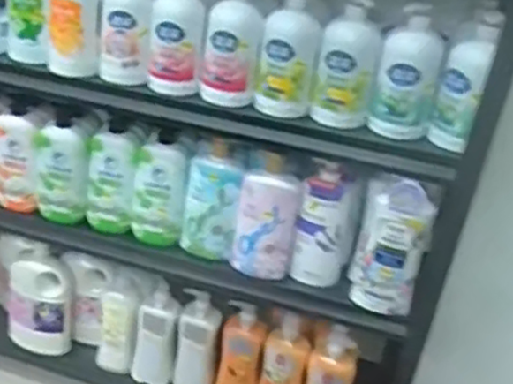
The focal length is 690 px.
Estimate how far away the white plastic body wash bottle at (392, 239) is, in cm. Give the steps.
Edges: (411, 180), (374, 313)
Physical size ≈ 24.9 cm
Size in the image = sqrt((411 - 374)^2 + (313 - 180)^2) = 138 px
Distance = focal length * physical size / size in the image = 690 * 24.9 / 138 = 124.5 cm
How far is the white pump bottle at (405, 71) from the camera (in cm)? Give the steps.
Edges: (424, 3), (392, 139)
Physical size ≈ 22.4 cm
Size in the image = sqrt((424 - 392)^2 + (139 - 3)^2) = 140 px
Distance = focal length * physical size / size in the image = 690 * 22.4 / 140 = 110.4 cm
